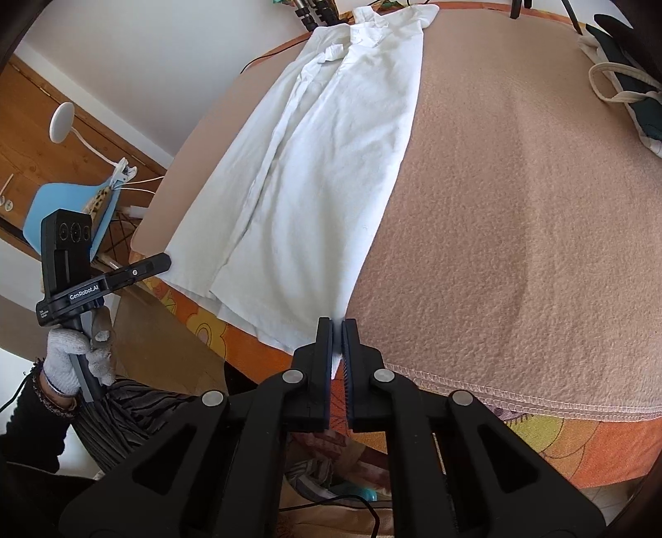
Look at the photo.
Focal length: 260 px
Comparing the shirt at pixel [323, 166] and the spot at [475, 308], the smaller distance from the camera belongs to the spot at [475, 308].
The Euclidean distance from the spot at [406, 307] to the shirt at pixel [323, 166] measures 11.6 cm.
The spot at [459, 143] sits 14.4 cm from the camera.
